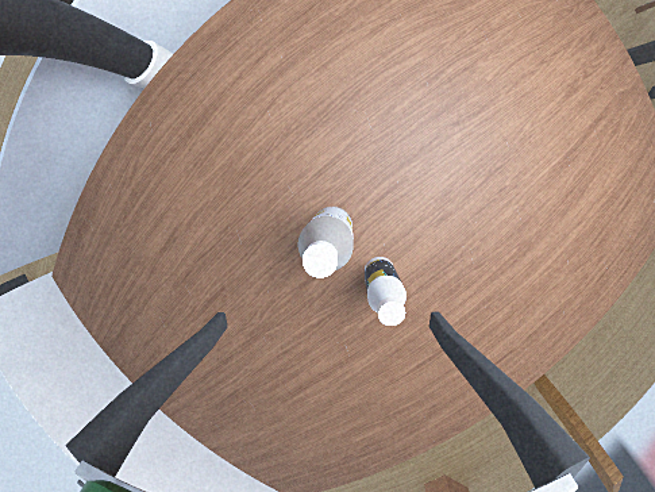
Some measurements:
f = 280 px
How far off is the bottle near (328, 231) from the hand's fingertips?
0.139 m
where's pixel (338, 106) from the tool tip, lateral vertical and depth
0.005 m to the right, 0.183 m up, 0.288 m forward
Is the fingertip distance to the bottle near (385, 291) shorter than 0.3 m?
yes
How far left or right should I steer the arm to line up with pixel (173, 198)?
0.278 m to the left
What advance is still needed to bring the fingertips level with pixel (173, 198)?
0.299 m
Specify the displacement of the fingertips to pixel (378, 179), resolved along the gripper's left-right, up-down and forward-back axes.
0.065 m to the right, 0.072 m up, 0.286 m forward
